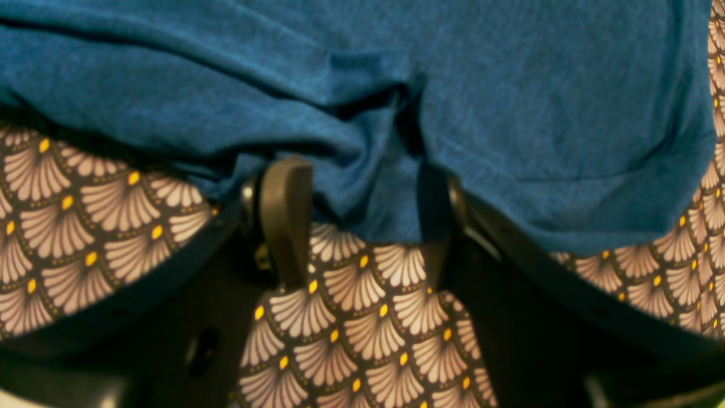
Operator: What's the depth of the spot at pixel [148, 121] in this frame? (in m)
Robot: 0.129 m.
Operator: What's the depth of the spot at pixel [243, 31] in this frame? (in m)
Robot: 0.145 m.
Operator: What's the depth of the spot at pixel [410, 75] in this frame? (in m)
Robot: 0.134 m.
Operator: What's the depth of the spot at pixel [9, 24] in this frame? (in m)
Robot: 0.134 m.
